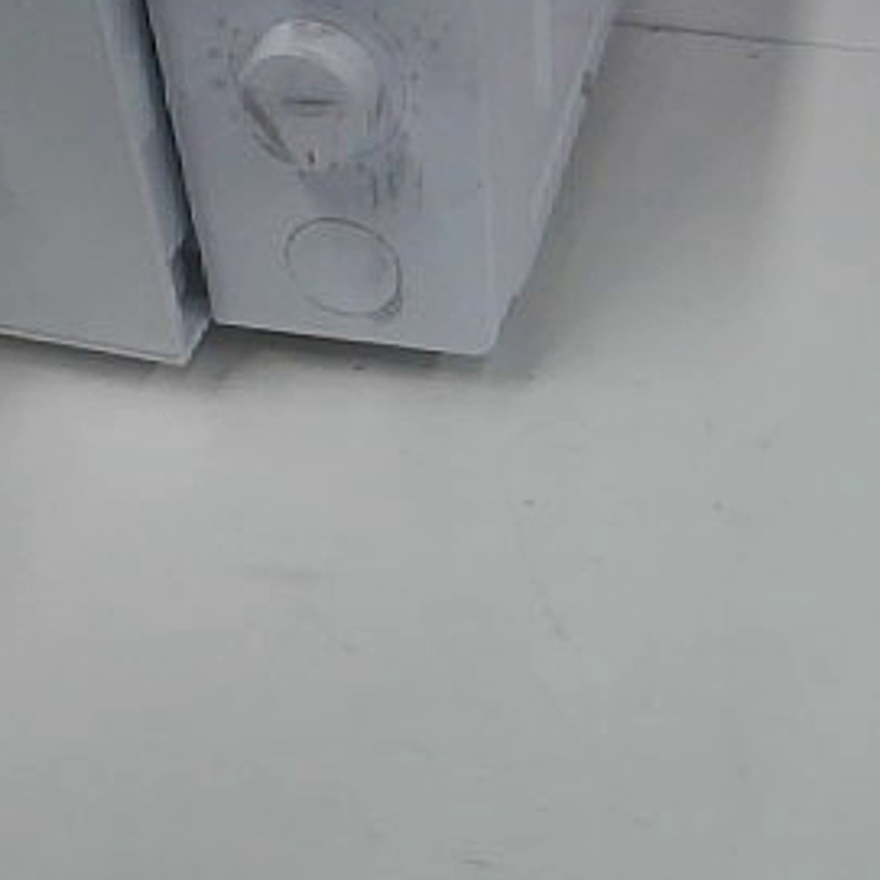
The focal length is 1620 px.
Which side edge of the image, right or left, would the microwave at column 121, row 128 reach first if pushed sideways along the shortest route out?
1) left 2) right
1) left

To drop the microwave at column 121, row 128 out of the shot soonest, which way should the camera pan, left or right?
1) left 2) right
2) right

